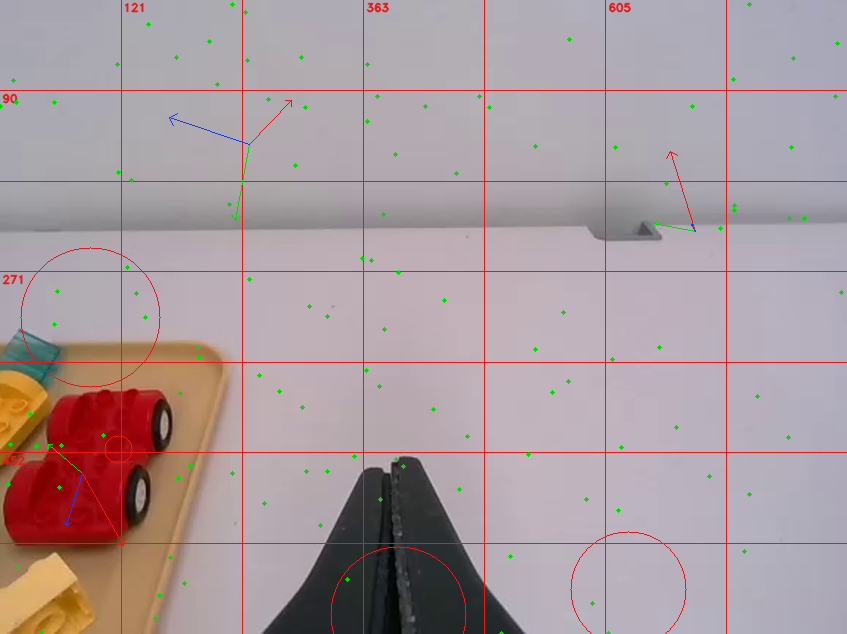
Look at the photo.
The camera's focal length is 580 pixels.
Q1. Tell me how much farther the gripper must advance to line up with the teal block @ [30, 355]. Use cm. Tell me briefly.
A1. About 24.4 cm along the axis.

